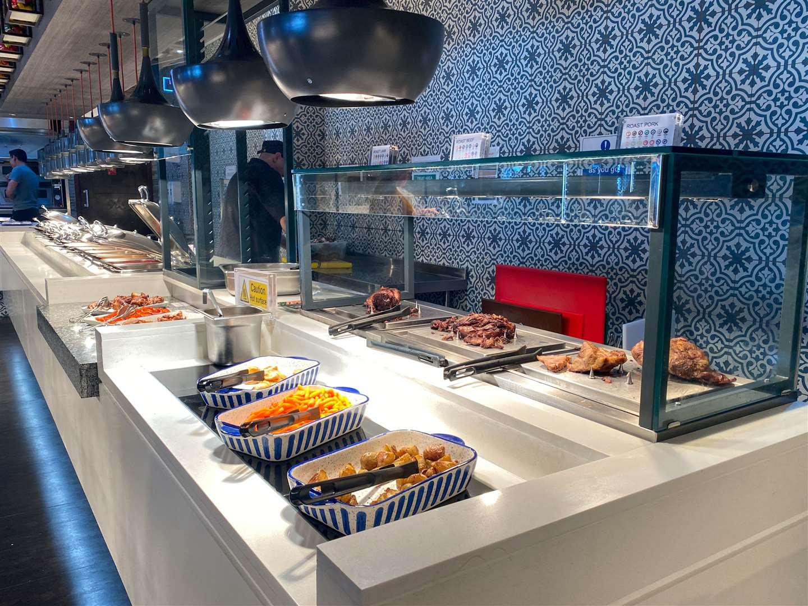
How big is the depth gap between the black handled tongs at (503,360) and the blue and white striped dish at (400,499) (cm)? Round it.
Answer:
About 50 cm
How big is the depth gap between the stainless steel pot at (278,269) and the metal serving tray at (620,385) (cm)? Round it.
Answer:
About 155 cm
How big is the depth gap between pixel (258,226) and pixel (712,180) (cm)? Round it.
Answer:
About 231 cm
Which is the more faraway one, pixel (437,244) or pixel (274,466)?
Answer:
Pixel (437,244)
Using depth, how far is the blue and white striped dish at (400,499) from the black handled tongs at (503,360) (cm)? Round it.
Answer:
About 60 cm
